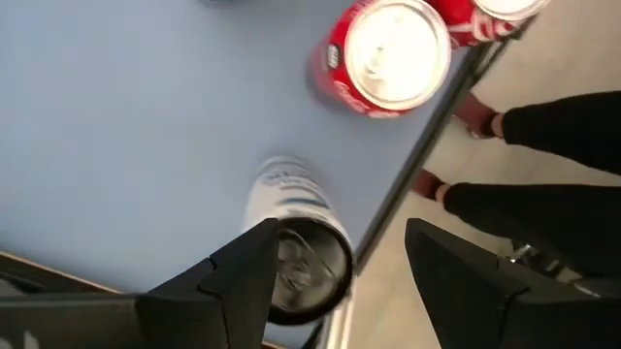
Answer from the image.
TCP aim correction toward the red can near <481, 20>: right by 8.1 cm and up by 7.7 cm
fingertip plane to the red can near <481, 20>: 9.1 cm
